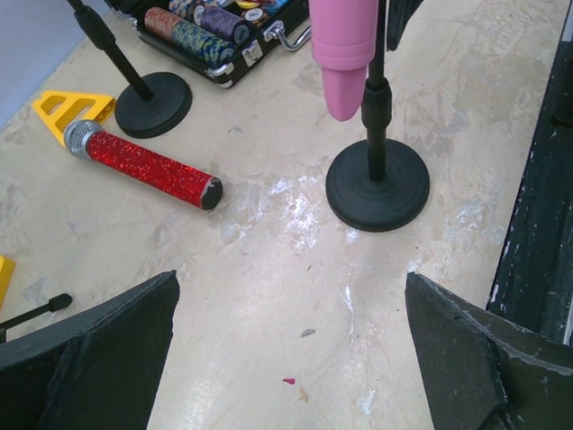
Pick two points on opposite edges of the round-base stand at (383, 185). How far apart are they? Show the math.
Physical size ≈ 10.8 cm
Edge pixels: (326, 185), (429, 185)
Apparent size = 429 − 326 = 103 px
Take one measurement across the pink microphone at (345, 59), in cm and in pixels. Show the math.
Physical size ≈ 2.8 cm
Edge pixels: (314, 59), (371, 59)
Apparent size = 371 − 314 = 57 px
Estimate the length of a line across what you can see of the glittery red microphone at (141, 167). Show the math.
Physical size ≈ 3.6 cm
Edge pixels: (136, 179), (148, 151)
Apparent size = √((148 − 136)² + (179 − 151)²) = 30 px
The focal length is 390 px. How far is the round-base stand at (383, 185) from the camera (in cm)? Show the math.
Distance = focal length × physical size / apparent size = 390 × 10.8 / 103 = 40.9 cm
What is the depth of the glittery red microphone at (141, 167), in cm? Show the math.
Distance = focal length × physical size / apparent size = 390 × 3.6 / 30 = 46.8 cm
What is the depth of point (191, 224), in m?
0.44
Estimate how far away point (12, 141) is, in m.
0.56
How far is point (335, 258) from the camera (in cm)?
39.3
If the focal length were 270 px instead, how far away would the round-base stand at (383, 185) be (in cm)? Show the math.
Distance = focal length × physical size / apparent size = 270 × 10.8 / 103 = 28.3 cm
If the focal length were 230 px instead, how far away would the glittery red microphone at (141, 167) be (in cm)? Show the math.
Distance = focal length × physical size / apparent size = 230 × 3.6 / 30 = 27.6 cm
